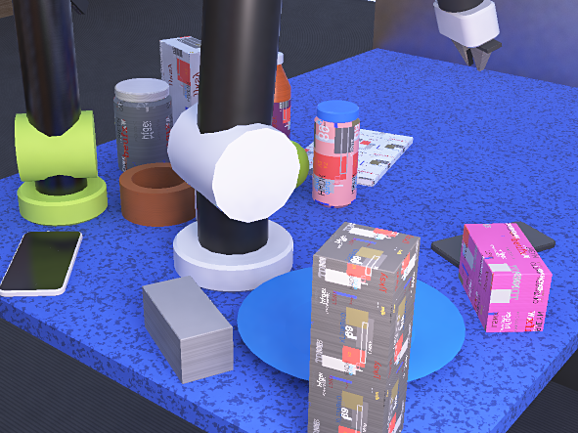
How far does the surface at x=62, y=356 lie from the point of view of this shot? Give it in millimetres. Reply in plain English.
It's about 2083 mm away.

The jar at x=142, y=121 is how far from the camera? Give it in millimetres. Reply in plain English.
1248 mm from the camera.

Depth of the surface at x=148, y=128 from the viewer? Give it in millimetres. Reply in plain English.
I'd estimate 1254 mm.

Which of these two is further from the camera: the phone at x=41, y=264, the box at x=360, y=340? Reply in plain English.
The phone is the more distant one.

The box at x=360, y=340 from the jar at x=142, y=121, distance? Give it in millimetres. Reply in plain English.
About 674 mm, straight-line.

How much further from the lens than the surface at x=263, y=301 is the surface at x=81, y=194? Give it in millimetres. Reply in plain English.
Roughly 200 mm.

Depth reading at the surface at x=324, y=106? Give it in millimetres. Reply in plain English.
It's roughly 1166 mm from the lens.

